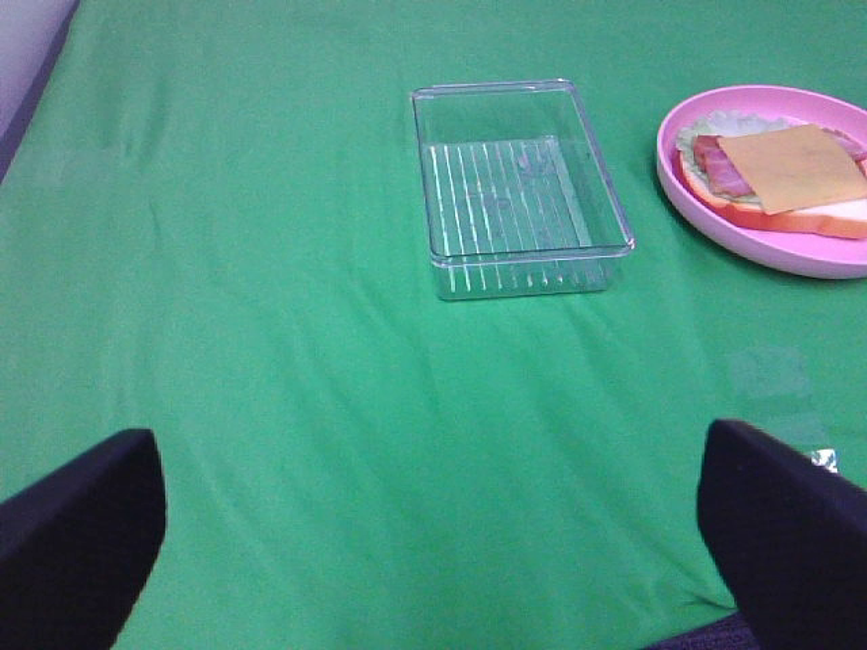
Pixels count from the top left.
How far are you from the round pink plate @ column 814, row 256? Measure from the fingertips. 422mm.
